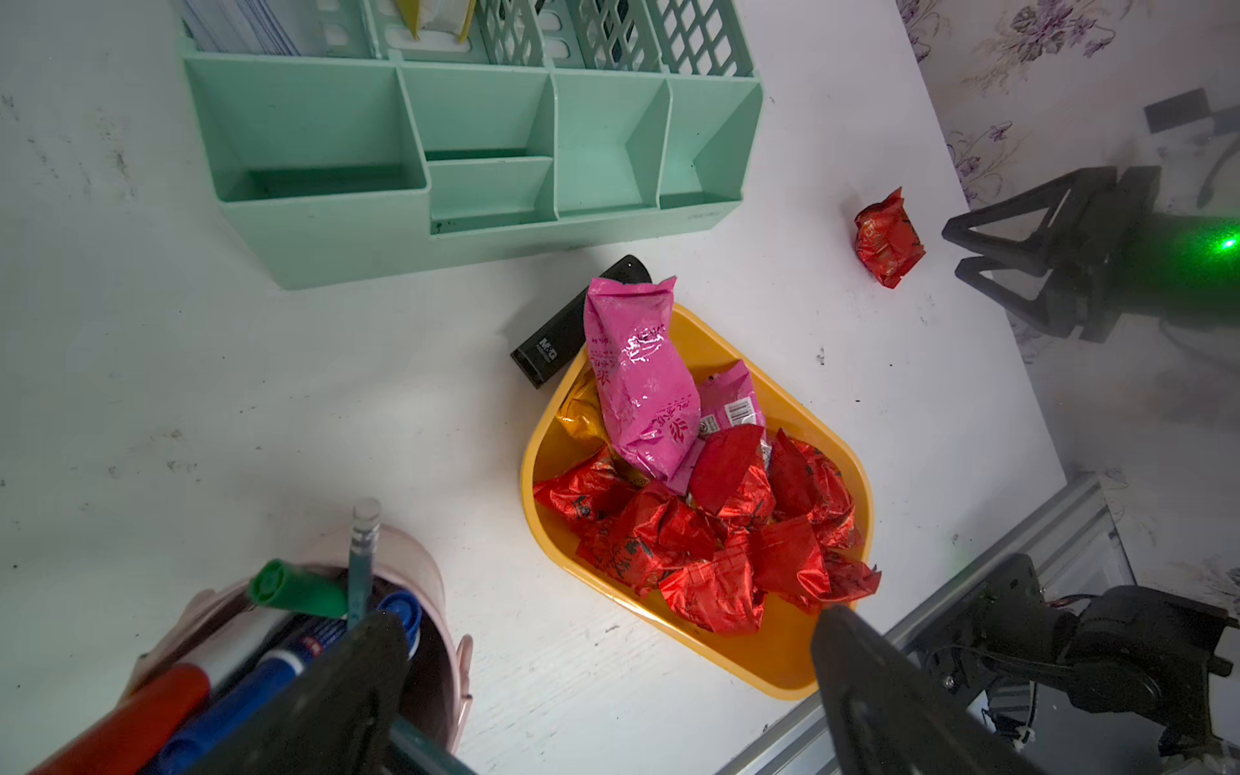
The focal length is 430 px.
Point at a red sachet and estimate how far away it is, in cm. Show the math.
Pixel: (888, 248)
Opposite edges: (869, 206), (908, 270)
Size in the image = sqrt((908 - 869)**2 + (270 - 206)**2) = 75 px
Actual size ~ 7.6 cm
Depth = focal length * actual size / size in the image = 430 * 7.6 / 75 = 43.6 cm
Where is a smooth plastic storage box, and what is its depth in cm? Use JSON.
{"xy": [488, 111], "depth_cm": 25.8}
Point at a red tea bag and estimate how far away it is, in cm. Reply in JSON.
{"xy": [712, 593], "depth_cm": 24.6}
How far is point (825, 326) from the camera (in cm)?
42.6
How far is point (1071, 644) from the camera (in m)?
0.363
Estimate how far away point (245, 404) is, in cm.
23.8
